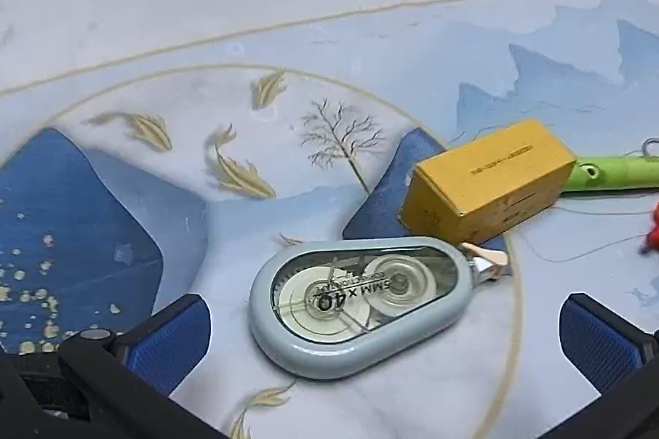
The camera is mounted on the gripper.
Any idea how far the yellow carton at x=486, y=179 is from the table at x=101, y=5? approx. 286 millimetres
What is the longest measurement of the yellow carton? approx. 81 millimetres
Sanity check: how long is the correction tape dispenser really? approx. 79 millimetres
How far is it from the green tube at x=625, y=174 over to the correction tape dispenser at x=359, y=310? approx. 154 millimetres
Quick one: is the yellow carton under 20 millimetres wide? no
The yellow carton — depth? approx. 214 millimetres
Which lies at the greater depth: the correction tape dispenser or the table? the table
